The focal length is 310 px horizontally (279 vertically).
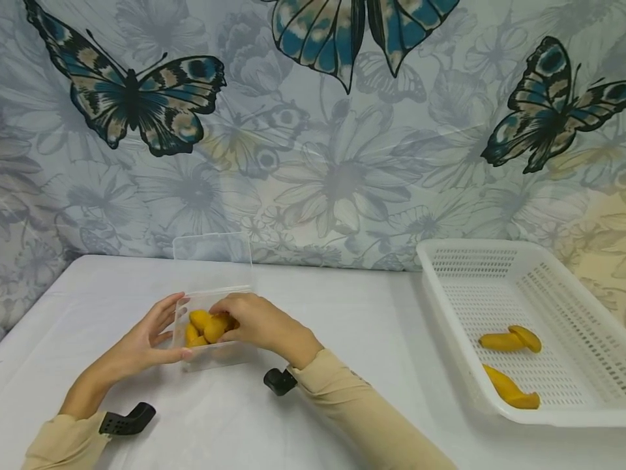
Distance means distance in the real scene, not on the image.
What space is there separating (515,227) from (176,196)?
0.69 meters

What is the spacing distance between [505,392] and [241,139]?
0.56 m

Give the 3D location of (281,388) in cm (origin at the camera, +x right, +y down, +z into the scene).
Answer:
(-4.0, 21.8, 38.9)

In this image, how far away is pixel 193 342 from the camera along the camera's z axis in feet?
1.50

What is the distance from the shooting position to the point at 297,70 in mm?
378

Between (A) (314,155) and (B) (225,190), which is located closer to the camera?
(A) (314,155)

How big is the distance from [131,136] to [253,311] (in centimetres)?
34.1

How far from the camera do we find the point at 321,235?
567mm

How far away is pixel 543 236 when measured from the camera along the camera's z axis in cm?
64.2

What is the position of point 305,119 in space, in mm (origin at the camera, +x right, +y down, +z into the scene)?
(-10, -177, 418)

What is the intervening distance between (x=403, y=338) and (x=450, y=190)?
29.4 cm

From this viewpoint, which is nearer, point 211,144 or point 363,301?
point 211,144

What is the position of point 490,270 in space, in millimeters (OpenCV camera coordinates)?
(367, 82, 643)

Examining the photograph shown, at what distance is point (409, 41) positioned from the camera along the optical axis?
14.12 inches

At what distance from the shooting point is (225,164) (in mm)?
498

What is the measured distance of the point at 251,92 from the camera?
404 mm

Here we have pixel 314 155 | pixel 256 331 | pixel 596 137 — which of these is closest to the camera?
pixel 256 331

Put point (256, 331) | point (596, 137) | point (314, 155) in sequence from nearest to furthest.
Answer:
point (256, 331), point (314, 155), point (596, 137)

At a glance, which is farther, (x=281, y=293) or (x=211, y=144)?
(x=281, y=293)

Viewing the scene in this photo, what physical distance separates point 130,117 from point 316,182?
291 millimetres

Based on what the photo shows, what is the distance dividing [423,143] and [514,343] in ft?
1.32

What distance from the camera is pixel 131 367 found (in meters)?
0.39

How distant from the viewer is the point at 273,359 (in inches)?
19.19
